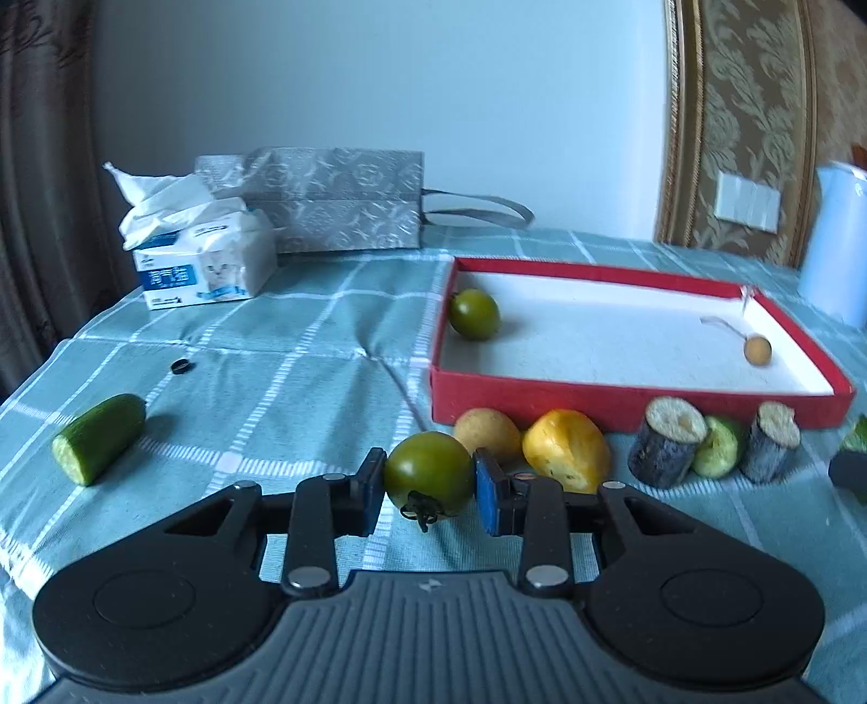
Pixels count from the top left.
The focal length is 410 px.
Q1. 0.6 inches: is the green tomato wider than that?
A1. Yes

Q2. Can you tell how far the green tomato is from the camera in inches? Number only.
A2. 5.0

